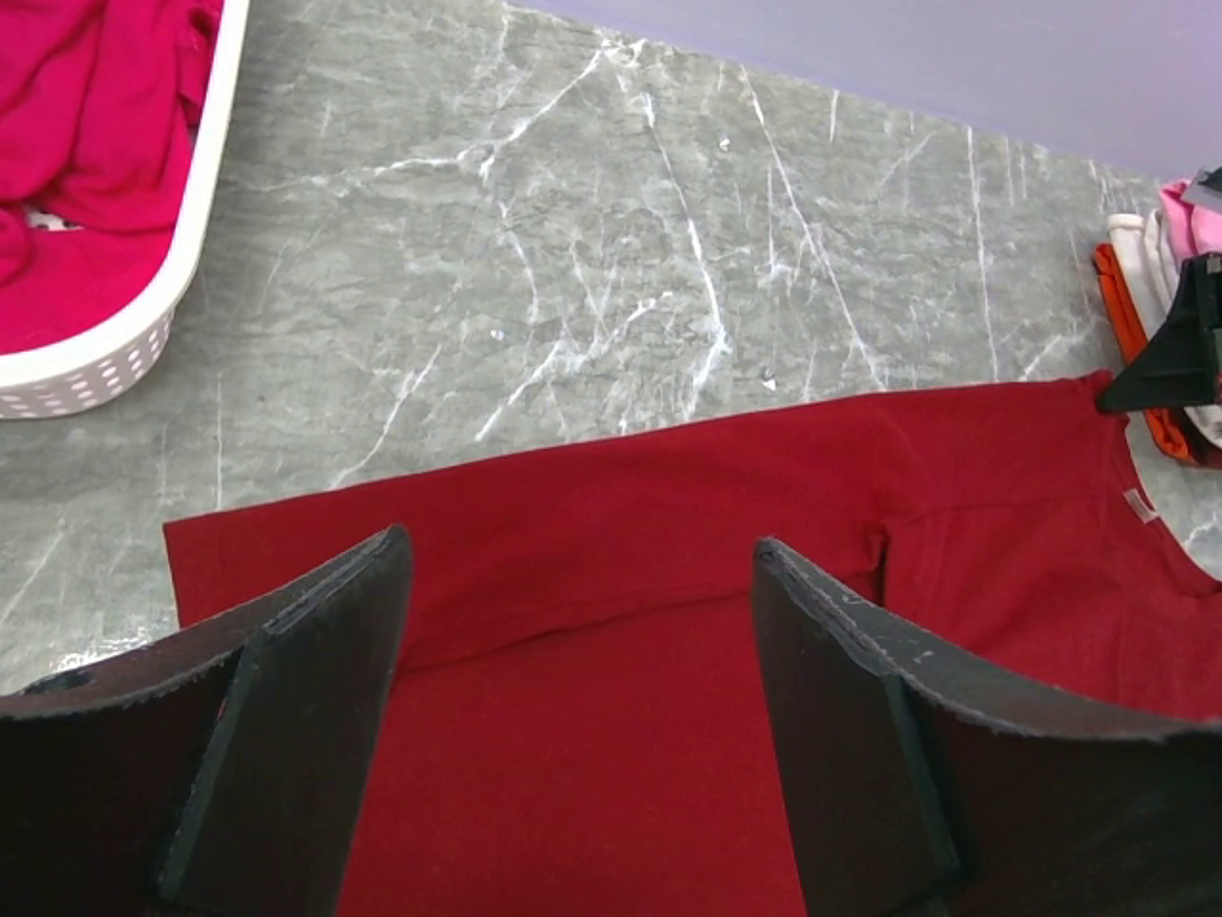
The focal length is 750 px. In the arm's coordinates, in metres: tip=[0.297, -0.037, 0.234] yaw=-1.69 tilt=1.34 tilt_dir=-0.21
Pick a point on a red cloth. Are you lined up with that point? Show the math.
Red cloth: pixel (575, 759)
Going straight down, the gripper lands at: (424, 696)
Offset right in the picture ≈ 0.072 m
Offset up in the picture ≈ -0.024 m
Picture right, in the arm's axes = (cos(yaw), sin(yaw)) = (cos(-1.69), sin(-1.69)) = (-0.119, -0.993)
Picture up, in the arm's axes = (-sin(yaw), cos(yaw)) = (0.993, -0.119)
Move = offset right × picture right + offset up × picture up = 0.072 × (-0.119, -0.993) + (-0.024) × (0.993, -0.119) = (-0.032, -0.069) m
New position = tip + move = (0.297, -0.037) + (-0.032, -0.069) = (0.265, -0.106) m
Length of the move = √((-0.032)² + (-0.069)²) = 0.076 m
Lined up (within 0.02 m)? 0.076 ≥ 0.02, so no
